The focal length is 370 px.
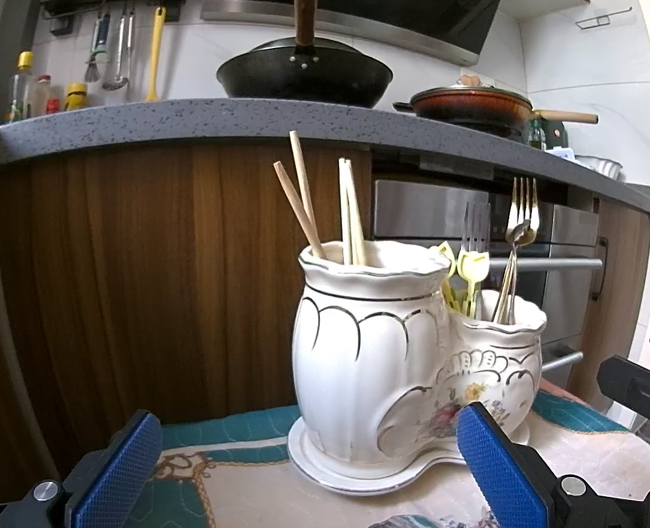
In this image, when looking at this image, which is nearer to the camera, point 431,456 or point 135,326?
point 431,456

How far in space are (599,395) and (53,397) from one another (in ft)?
4.44

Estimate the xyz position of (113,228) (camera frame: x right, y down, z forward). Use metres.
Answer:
(-0.231, -0.045, 0.358)

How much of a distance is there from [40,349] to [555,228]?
853 mm

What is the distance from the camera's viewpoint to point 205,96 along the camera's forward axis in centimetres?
87.3

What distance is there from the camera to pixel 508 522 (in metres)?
0.06

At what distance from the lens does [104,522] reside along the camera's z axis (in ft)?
0.19

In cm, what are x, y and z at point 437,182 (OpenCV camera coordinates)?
(19.7, -14.7, 62.3)

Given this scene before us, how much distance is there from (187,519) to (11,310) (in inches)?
13.63

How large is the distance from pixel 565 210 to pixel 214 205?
0.64 m

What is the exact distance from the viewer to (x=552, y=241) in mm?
614

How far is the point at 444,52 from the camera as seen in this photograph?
3.425ft

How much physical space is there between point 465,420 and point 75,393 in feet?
1.50

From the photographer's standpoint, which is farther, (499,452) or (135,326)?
(135,326)

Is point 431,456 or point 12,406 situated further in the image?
point 12,406

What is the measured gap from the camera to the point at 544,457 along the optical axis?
22.7 cm

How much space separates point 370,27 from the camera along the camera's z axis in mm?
940

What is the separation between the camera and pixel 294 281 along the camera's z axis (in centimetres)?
44.6

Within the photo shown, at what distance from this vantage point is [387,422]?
17.9 centimetres

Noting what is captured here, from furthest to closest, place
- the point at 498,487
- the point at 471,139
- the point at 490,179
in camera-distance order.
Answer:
the point at 490,179 → the point at 471,139 → the point at 498,487

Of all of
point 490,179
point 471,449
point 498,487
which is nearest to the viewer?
point 498,487

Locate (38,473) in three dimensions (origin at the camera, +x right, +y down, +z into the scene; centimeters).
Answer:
(-37.9, 26.3, 31.5)

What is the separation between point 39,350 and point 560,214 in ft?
2.87
